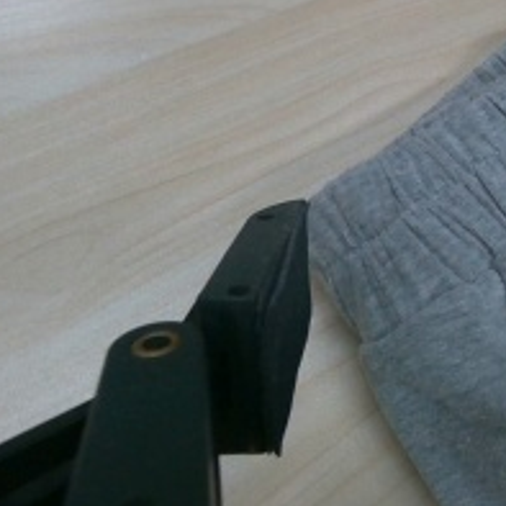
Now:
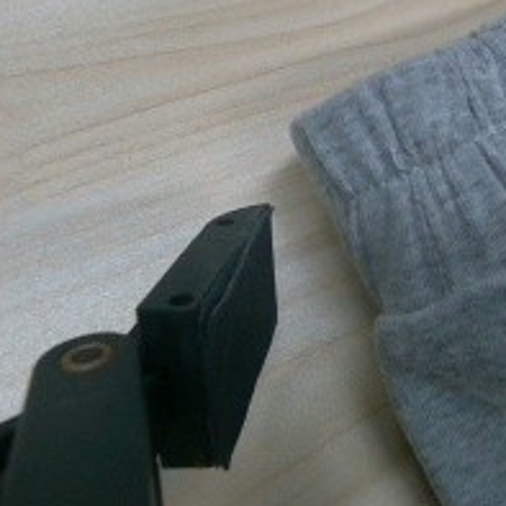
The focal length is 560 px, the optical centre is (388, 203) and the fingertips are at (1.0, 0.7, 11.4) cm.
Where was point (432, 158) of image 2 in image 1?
[373, 234]
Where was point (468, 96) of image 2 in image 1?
[392, 188]
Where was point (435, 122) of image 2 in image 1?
[371, 210]
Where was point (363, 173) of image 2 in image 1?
[330, 252]
